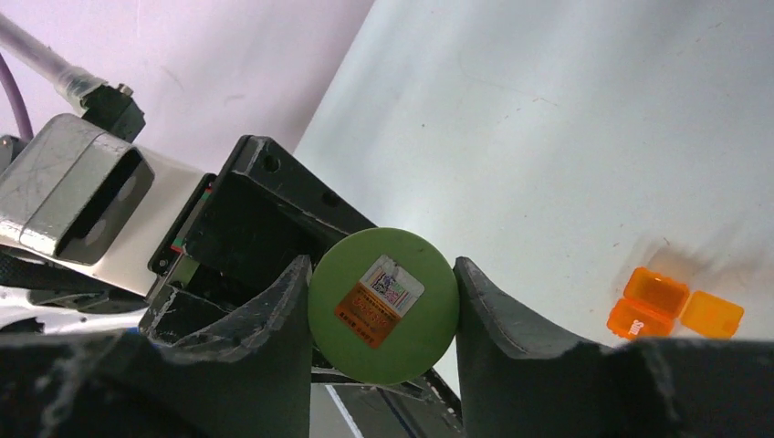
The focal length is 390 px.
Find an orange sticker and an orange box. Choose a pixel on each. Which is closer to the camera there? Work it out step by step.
Orange sticker: pixel (363, 312), depth ≈ 12.0 cm
Orange box: pixel (652, 289), depth ≈ 30.6 cm
Depths: 12.0 < 30.6
Closer: orange sticker
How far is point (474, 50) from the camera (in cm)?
49.0
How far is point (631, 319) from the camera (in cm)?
30.8
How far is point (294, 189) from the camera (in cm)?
17.9
